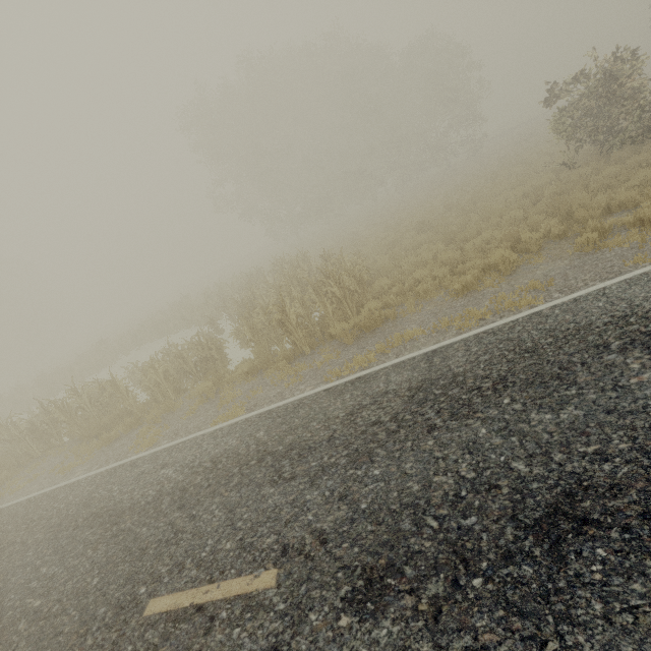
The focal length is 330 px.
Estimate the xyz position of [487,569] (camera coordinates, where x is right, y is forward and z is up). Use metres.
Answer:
(1.36, 2.72, -2.04)

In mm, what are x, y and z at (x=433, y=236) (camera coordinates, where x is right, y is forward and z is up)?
(4332, 13016, 3559)

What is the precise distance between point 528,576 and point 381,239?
15.8m

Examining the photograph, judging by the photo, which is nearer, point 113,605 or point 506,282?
point 113,605

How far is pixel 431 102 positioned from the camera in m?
29.2

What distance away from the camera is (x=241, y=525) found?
4340mm

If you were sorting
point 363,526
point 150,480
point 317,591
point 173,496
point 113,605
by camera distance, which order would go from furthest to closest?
1. point 150,480
2. point 173,496
3. point 113,605
4. point 363,526
5. point 317,591

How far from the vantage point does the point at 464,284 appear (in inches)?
316

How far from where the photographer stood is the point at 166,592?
3930 mm

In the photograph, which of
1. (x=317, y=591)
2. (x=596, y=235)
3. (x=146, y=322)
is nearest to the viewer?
(x=317, y=591)

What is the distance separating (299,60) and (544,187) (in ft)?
96.6

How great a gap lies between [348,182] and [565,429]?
34.0 metres

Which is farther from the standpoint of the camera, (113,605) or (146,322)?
(146,322)

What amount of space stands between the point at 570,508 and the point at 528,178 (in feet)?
52.6

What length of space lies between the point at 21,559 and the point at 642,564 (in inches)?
354

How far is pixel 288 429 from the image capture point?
591 centimetres

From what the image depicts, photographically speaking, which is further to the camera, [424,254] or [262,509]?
[424,254]

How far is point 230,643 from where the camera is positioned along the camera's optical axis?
122 inches

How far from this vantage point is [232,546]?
4094mm

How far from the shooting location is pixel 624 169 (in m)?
9.45

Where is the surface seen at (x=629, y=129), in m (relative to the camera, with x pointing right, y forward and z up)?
(10.15, 10.88, 6.55)

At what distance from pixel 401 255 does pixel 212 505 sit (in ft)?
35.1

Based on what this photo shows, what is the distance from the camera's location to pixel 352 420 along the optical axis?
530 centimetres
